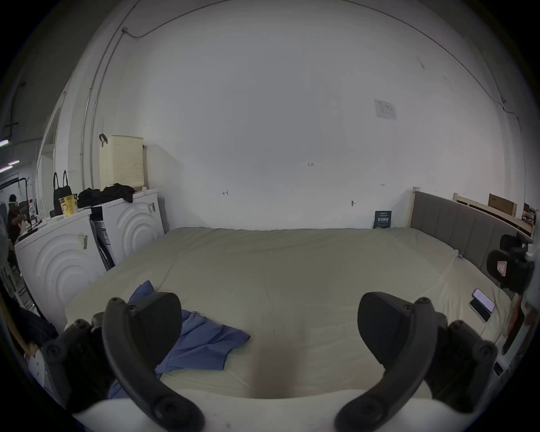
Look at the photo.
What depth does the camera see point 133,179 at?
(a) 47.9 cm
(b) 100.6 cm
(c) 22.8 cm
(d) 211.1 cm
b
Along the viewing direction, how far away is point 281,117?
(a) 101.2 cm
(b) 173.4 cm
a
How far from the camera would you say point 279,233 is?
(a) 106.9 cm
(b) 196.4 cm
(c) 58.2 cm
a
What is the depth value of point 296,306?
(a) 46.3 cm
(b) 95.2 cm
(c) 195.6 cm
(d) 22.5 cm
a
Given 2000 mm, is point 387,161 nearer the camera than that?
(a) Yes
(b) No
a
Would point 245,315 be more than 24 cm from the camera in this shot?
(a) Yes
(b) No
a
